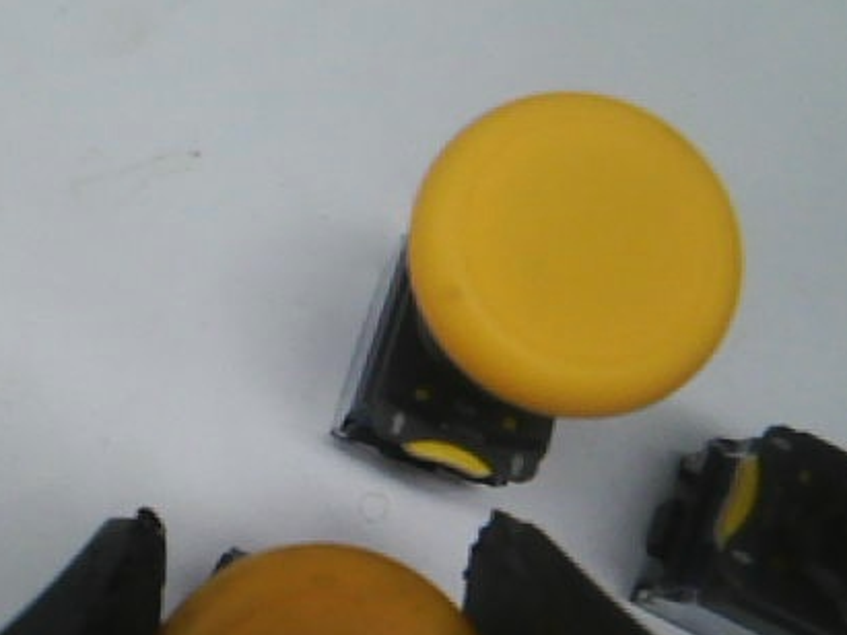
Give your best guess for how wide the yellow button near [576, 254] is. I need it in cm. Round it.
4 cm.
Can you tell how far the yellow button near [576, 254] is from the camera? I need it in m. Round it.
0.11 m.
